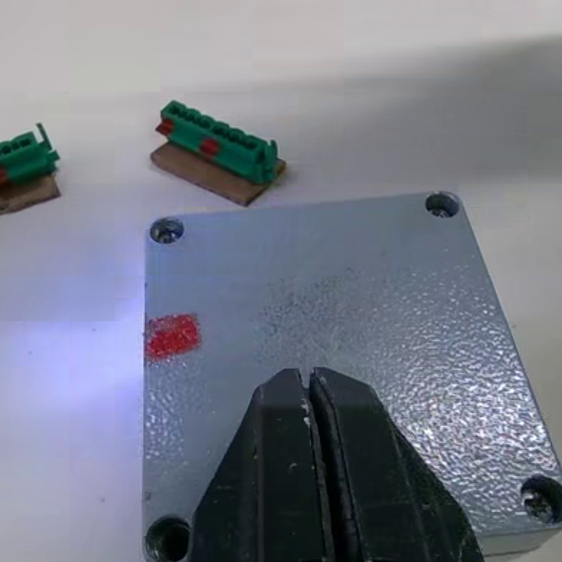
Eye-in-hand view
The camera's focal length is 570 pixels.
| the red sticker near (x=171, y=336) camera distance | 111 millimetres |
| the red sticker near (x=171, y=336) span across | 11 millimetres |
